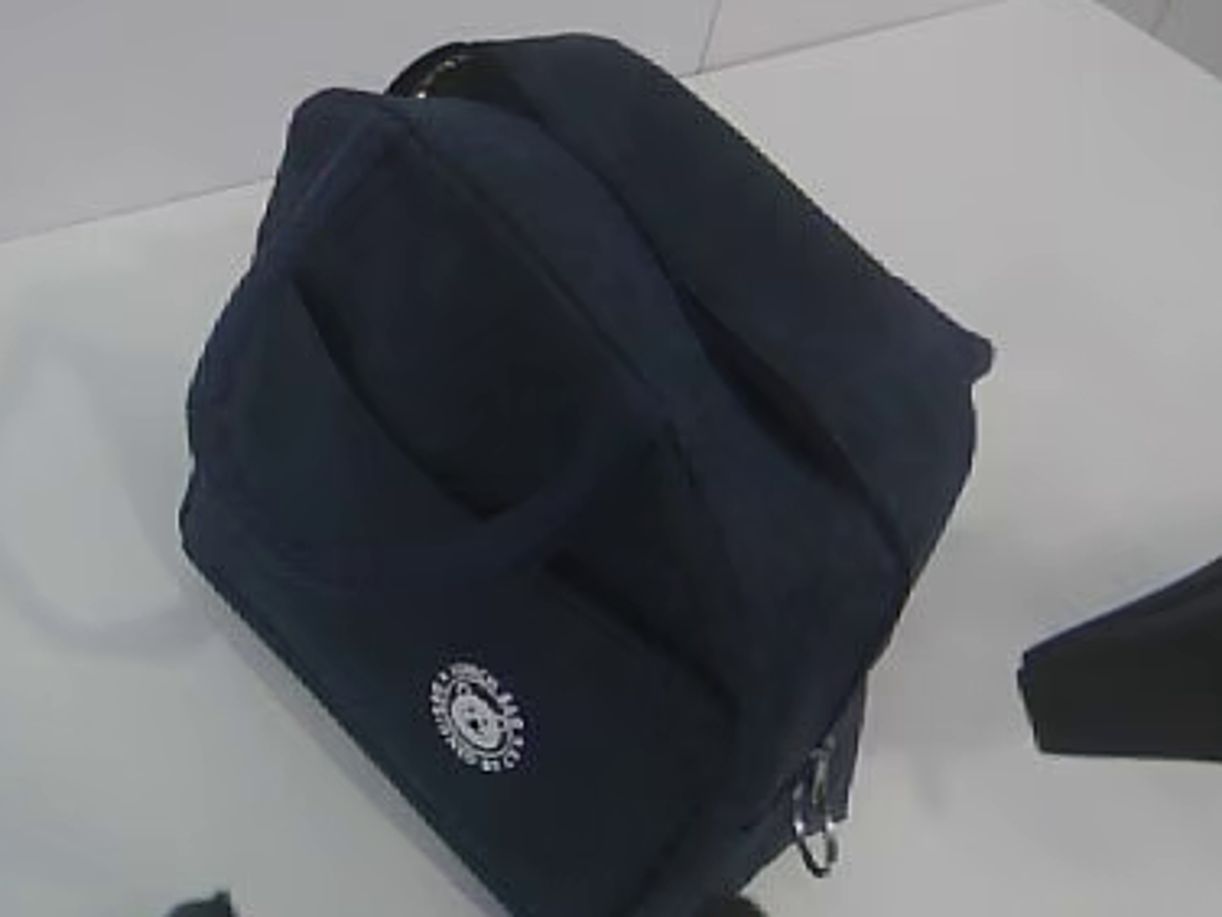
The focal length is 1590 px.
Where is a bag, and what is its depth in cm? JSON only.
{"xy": [583, 447], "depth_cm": 36.6}
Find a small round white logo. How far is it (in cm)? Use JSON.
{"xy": [476, 710], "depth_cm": 42.9}
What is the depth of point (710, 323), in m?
0.377
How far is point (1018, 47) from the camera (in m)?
0.878
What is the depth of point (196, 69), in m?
0.628
